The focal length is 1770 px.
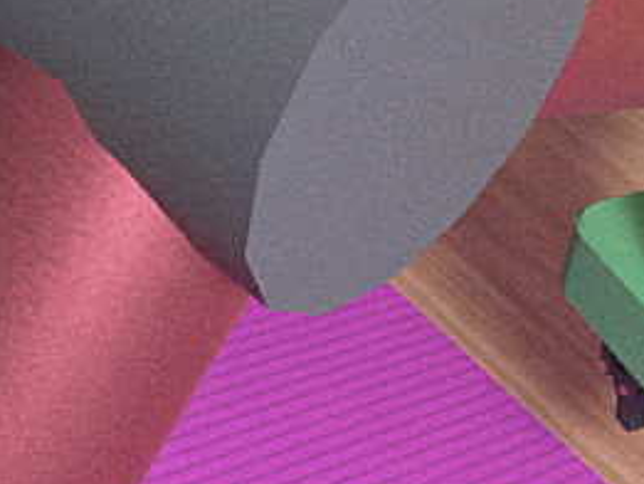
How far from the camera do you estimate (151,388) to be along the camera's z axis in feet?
0.904

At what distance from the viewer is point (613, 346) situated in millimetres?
711

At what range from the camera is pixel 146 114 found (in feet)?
0.798

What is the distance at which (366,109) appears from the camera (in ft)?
0.806

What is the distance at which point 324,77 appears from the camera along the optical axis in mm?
231

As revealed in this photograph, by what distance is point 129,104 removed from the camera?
0.804 ft
